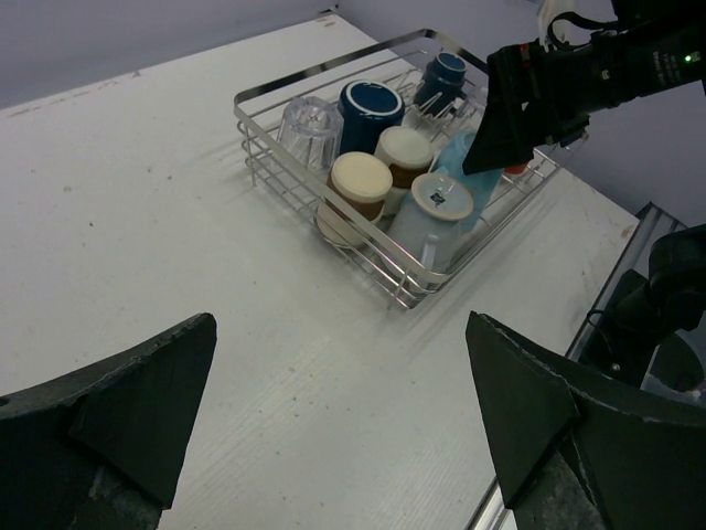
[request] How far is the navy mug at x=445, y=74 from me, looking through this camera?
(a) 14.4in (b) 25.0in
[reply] b
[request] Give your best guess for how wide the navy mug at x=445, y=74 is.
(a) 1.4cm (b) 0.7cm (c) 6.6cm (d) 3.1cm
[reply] c
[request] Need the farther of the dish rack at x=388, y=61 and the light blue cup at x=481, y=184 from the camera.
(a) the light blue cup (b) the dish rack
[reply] b
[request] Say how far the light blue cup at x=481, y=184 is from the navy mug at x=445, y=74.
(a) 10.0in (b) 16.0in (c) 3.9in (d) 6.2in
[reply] a
